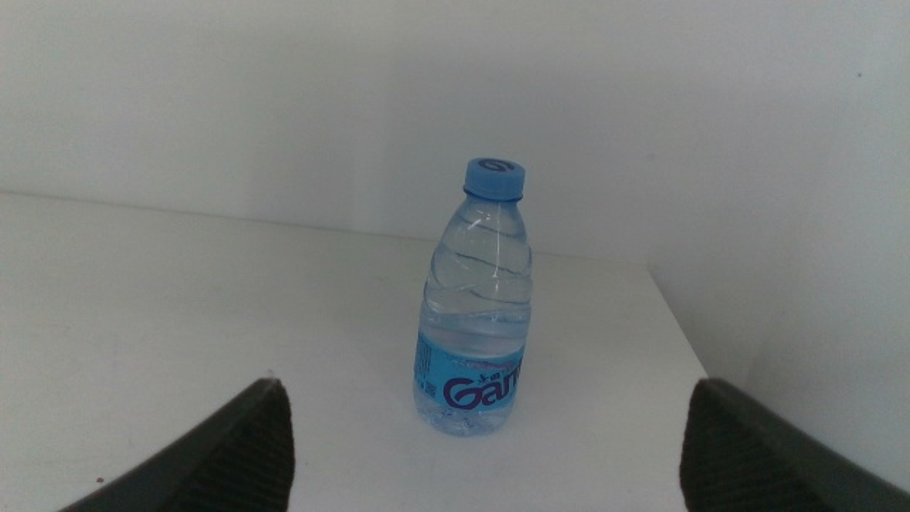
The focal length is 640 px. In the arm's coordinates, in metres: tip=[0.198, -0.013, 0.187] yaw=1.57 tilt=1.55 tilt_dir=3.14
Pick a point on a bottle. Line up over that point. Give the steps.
Bottle: at (475, 310)
Where the gripper would land: below the image
Gap right in the image ≈ 0.014 m
Gap up in the image ≈ 0.220 m
Image right, in the arm's axes = (cos(yaw), sin(yaw)) = (cos(1.57), sin(1.57)) = (0.001, 1.000)
Image up, in the arm's axes = (-sin(yaw), cos(yaw)) = (-1.000, 0.001)
Move = gap right · image right + gap up · image up = 0.014 · (0.001, 1.000) + 0.220 · (-1.000, 0.001) = (-0.220, 0.014) m
New position = tip + move = (0.198, -0.013) + (-0.220, 0.014) = (-0.022, 0.001) m
Distance to move = √((-0.220)² + 0.014²) = 0.220 m
Lined up before moving (within 0.02 m)? 0.220 ≥ 0.02, so no
